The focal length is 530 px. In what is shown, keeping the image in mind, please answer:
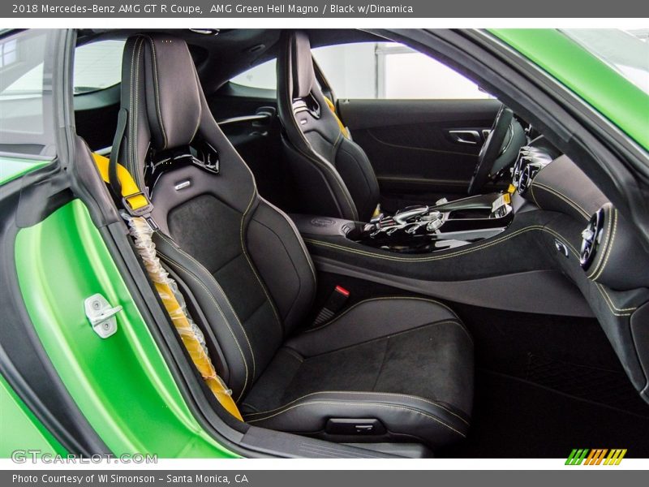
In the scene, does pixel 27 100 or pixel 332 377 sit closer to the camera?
pixel 27 100

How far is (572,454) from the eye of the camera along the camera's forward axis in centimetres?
107

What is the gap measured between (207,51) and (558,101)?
153 cm

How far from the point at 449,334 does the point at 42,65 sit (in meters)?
1.15

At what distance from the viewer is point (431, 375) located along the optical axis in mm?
1300

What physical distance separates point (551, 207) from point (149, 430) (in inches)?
41.3

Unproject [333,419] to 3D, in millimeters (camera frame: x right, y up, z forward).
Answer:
(19, -395, 1188)

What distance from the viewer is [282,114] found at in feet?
7.04

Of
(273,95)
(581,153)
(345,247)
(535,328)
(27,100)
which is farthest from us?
(273,95)

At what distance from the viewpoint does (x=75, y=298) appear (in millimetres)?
924

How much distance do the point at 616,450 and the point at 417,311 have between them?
23.8 inches

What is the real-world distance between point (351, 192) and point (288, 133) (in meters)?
0.51

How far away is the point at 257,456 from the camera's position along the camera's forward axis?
1011mm

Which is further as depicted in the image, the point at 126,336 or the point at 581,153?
the point at 126,336

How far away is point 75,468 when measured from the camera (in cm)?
92

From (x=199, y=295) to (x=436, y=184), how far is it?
77.2 inches

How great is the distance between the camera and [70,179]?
36.0 inches

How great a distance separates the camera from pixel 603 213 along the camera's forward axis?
0.84m

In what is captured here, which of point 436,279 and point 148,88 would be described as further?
point 436,279

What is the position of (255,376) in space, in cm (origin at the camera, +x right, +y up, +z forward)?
(-17, -33, 133)

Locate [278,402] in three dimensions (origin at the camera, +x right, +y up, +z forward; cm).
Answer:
(-12, -41, 136)

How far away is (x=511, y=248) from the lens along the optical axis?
146 centimetres

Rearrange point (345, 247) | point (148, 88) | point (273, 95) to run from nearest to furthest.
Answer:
point (148, 88) → point (345, 247) → point (273, 95)
